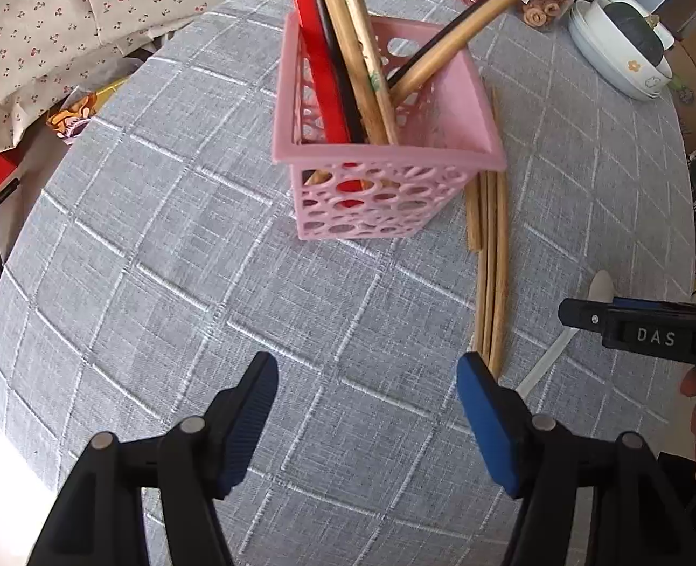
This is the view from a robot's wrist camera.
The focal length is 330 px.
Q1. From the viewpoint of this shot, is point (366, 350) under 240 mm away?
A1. yep

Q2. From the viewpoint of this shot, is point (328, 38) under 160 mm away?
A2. yep

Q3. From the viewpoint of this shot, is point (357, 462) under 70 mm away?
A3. nope

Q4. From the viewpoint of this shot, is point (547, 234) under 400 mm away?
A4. yep

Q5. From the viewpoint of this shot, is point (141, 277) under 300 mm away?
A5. yep

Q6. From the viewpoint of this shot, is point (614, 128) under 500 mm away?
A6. yep

